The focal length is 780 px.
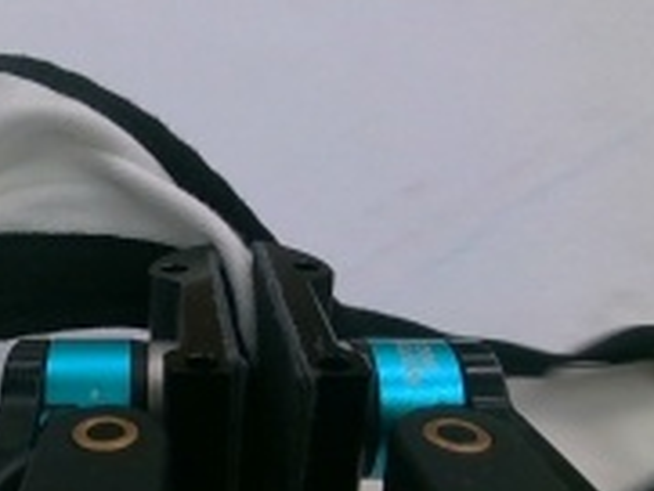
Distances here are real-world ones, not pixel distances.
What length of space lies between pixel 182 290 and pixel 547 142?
0.185 metres

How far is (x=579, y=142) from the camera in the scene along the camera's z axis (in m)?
0.261

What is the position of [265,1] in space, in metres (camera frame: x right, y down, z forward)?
(-0.023, -0.087, 0.288)

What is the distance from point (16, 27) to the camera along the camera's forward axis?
0.244 meters

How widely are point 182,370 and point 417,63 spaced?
214 millimetres

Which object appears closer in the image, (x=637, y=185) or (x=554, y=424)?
(x=554, y=424)

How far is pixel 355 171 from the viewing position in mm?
225

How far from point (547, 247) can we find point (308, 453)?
150mm

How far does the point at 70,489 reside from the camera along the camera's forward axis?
0.200 feet

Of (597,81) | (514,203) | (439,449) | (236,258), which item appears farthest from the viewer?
(597,81)

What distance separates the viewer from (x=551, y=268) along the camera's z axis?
0.694 feet

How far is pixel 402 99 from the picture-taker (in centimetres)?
25.8

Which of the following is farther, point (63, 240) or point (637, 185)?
point (637, 185)

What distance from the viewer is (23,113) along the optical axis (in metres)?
0.116

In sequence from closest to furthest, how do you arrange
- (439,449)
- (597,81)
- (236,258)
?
1. (439,449)
2. (236,258)
3. (597,81)

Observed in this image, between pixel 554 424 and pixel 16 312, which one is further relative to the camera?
pixel 554 424

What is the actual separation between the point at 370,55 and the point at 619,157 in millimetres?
82

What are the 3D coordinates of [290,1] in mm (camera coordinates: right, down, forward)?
(-15, -87, 291)

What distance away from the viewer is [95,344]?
8.7 cm

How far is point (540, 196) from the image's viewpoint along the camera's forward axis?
23.5 cm

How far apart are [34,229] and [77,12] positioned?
6.62 inches

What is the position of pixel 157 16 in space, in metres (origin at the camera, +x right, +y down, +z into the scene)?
(-0.058, -0.078, 0.266)

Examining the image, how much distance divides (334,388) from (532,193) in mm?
166
